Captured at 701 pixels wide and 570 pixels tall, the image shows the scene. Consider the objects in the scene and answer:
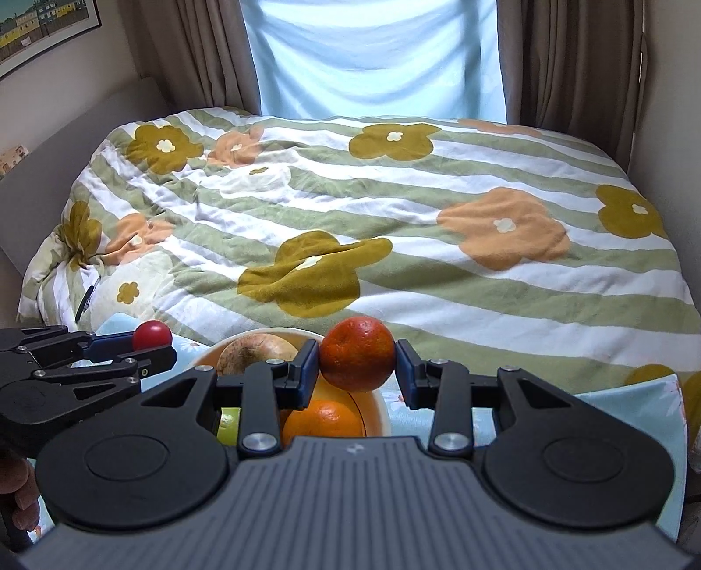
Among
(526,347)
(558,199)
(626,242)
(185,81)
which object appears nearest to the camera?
(526,347)

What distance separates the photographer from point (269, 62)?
1.282m

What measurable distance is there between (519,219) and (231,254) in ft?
2.128

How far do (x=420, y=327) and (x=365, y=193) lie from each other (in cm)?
40.0

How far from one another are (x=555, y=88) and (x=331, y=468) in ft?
4.326

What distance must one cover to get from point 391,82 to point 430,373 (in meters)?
1.402

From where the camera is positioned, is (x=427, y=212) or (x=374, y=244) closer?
(x=374, y=244)

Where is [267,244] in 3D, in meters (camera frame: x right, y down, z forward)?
(-0.197, -0.059, 0.724)

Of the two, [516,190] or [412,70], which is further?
[412,70]

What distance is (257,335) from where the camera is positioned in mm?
243

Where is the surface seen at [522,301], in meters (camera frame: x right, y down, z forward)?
(0.287, 0.052, 0.506)

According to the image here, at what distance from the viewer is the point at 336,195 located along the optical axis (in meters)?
0.803

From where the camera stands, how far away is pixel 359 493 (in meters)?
0.044

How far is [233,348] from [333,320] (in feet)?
1.006

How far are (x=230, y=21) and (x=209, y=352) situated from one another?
1.453m

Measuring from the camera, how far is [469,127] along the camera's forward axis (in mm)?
940

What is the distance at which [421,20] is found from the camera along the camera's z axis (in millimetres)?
994

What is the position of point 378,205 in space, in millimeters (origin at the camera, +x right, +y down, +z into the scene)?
(55, -149, 742)

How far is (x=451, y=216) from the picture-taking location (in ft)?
2.240

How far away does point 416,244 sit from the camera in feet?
2.007

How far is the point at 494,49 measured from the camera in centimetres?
98.4

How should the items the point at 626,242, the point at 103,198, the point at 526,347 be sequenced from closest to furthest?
1. the point at 526,347
2. the point at 626,242
3. the point at 103,198

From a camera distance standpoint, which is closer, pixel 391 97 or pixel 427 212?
pixel 427 212
